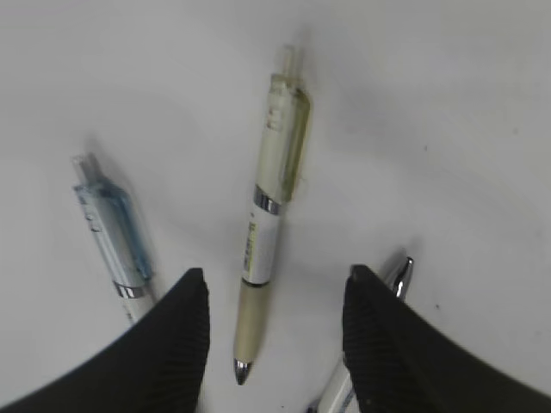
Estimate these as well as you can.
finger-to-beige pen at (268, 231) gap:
0.044 m
